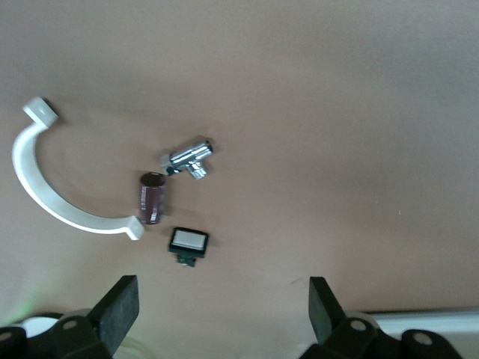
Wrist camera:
Question: If a cloth were dragged sideways across the view toward the right, which would be the final one it met, the white cap @ (188,244) or the white curved clip? Answer in JSON.
Answer: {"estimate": "the white cap"}

Question: Sorting detections by x ascending, would the dark cylinder @ (152,197) come after or before an object sitting exactly at the image centre? Answer in JSON.
Answer: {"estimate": "before"}

Question: Which horizontal direction in the camera image points from the dark cylinder @ (152,197) toward the white curved clip: right or left? Answer in JSON.
Answer: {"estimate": "left"}

